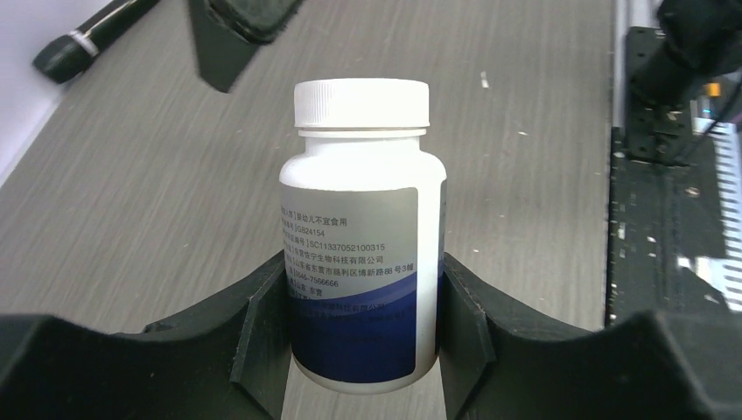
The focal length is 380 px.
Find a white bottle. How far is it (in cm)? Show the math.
Location: (362, 227)
Endpoints: (363, 79), (363, 394)
Size in pixels = 394 - 79 = 315 px
Real size: about 8.5 cm
Distance from the camera = focal length * real size / size in pixels = 380 * 8.5 / 315 = 10.3 cm
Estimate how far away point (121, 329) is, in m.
0.385
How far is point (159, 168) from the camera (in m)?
0.460
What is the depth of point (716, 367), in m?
0.031
